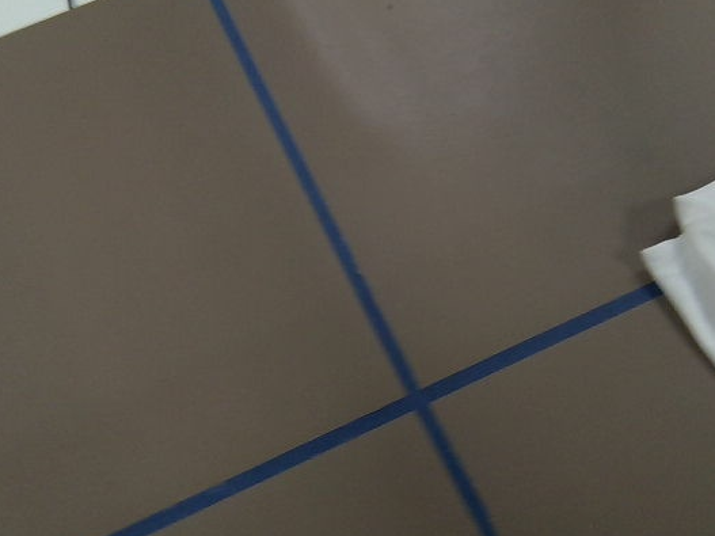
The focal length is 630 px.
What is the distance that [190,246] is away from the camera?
1.402 ft

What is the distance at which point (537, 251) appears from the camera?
16.21 inches

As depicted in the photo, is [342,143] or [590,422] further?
[342,143]

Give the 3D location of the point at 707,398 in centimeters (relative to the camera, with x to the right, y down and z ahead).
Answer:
(20.8, 7.7, 37.0)

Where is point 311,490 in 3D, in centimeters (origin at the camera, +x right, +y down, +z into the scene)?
(-2.7, 13.0, 36.3)

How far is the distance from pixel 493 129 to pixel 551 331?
0.15 metres

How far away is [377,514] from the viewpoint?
1.169ft

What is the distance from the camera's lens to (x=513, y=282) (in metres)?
0.41

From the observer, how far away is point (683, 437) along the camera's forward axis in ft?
1.19

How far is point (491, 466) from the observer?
36.3 cm

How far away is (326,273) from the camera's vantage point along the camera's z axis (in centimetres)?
41.4

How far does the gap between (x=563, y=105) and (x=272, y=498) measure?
331 millimetres

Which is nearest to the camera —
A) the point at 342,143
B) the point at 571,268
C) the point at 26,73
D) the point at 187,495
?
the point at 187,495

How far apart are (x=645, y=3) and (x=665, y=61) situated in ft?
0.18

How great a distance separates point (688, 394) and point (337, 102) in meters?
0.30

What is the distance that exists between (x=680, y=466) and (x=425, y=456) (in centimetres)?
14.6

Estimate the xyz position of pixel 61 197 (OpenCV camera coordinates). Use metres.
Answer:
(-0.208, -0.050, 0.448)

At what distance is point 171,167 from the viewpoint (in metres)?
0.45

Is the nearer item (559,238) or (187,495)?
(187,495)

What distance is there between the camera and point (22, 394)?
39.5cm

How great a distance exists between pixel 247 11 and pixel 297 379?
29.6 centimetres

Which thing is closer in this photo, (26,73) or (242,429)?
(242,429)

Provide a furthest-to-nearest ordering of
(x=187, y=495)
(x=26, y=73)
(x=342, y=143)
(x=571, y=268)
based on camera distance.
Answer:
(x=26, y=73), (x=342, y=143), (x=571, y=268), (x=187, y=495)
